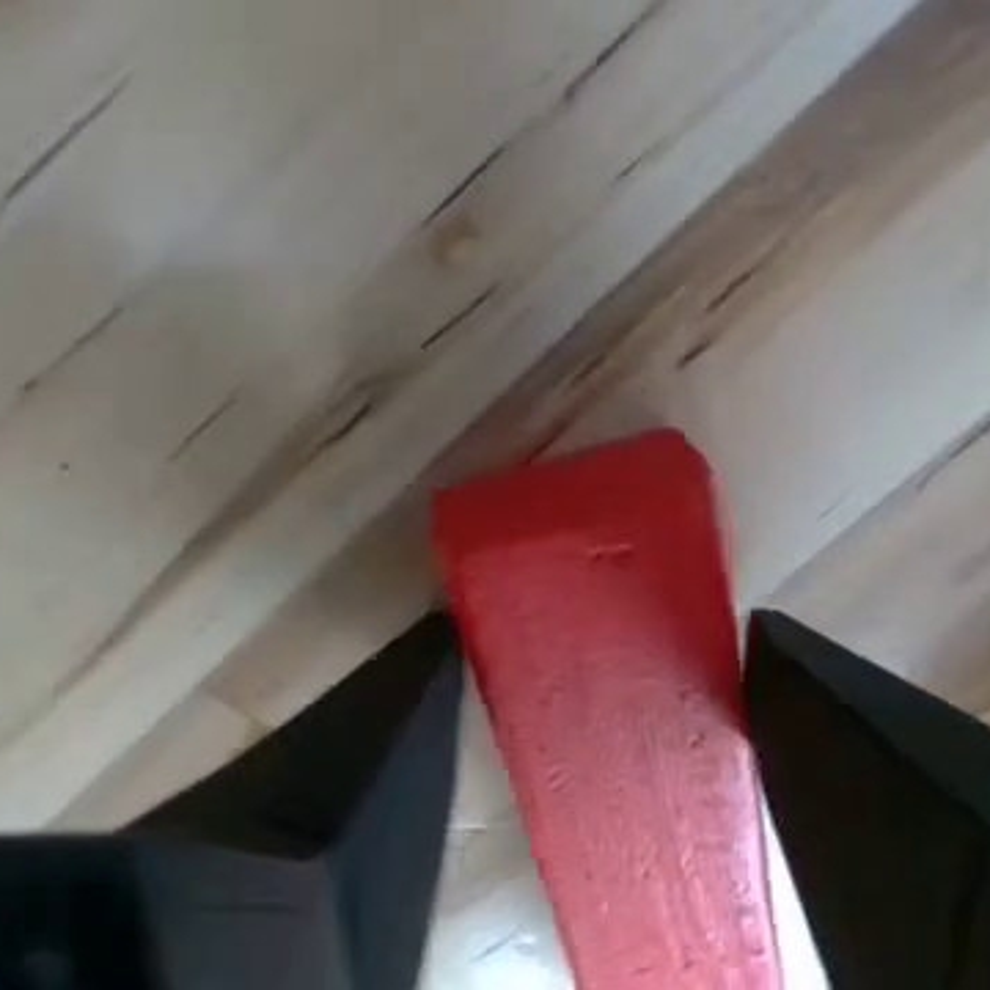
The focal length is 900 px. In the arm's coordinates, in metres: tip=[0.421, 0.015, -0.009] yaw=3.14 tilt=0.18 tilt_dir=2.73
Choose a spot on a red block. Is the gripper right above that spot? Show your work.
Red block: pixel (589, 633)
Spot straight below the gripper: (614, 651)
Offset right in the image: about -0.006 m
Offset up in the image: about 0.012 m
Image right, in the arm's axes = (cos(yaw), sin(yaw)) = (cos(3.14), sin(3.14)) = (-1.000, 0.002)
Image up, in the arm's axes = (-sin(yaw), cos(yaw)) = (-0.002, -1.000)
Move = offset right * image right + offset up * image up = -0.006 * (-1.000, 0.002) + 0.012 * (-0.002, -1.000) = (0.006, -0.012) m
Target = tip + move = (0.421, 0.015) + (0.006, -0.012) = (0.427, 0.003) m
Distance to move = sqrt(0.006^2 + (-0.012)^2) = 0.013 m
Lined up (within 0.02 m)? 0.013 < 0.02, so yes
